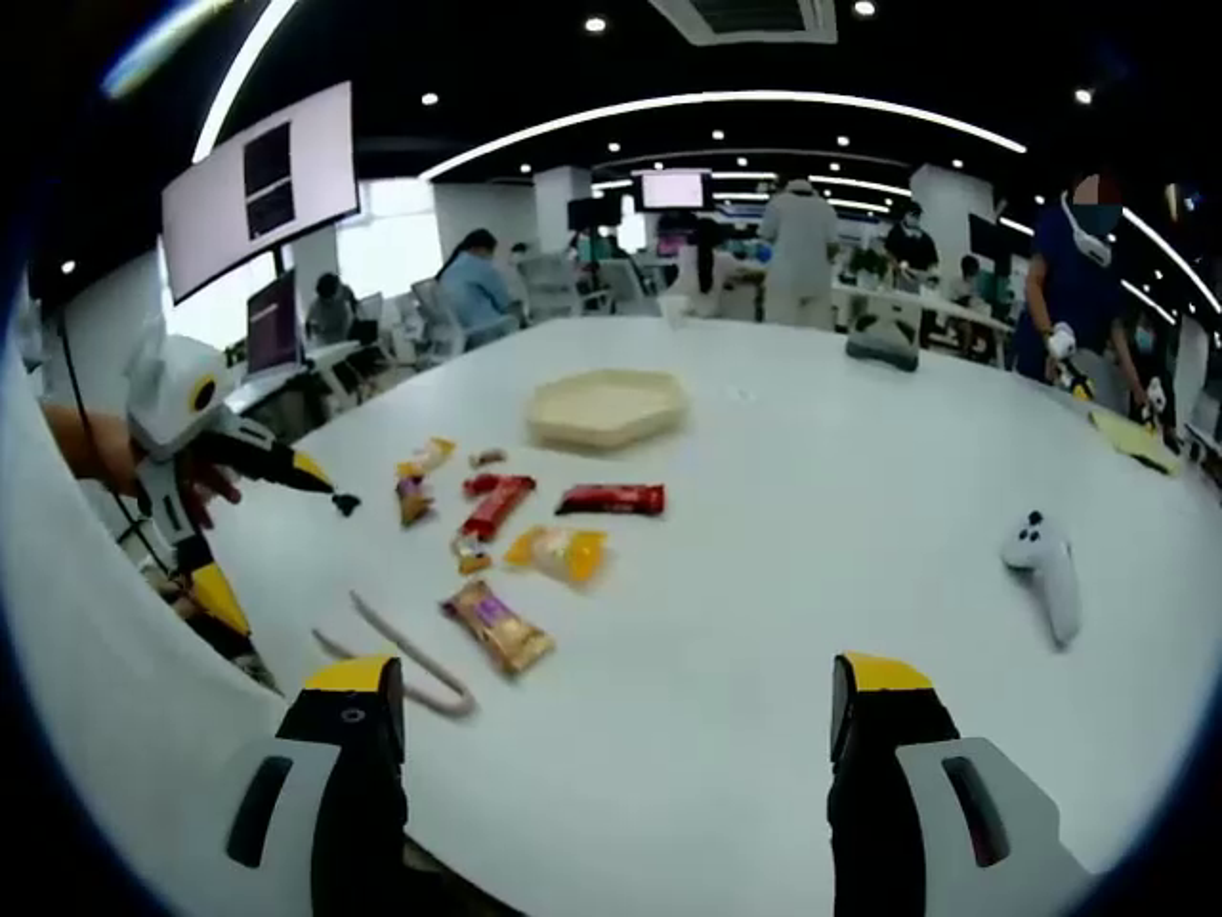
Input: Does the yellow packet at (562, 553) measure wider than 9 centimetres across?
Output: no
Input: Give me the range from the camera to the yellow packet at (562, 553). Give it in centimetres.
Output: 28.1
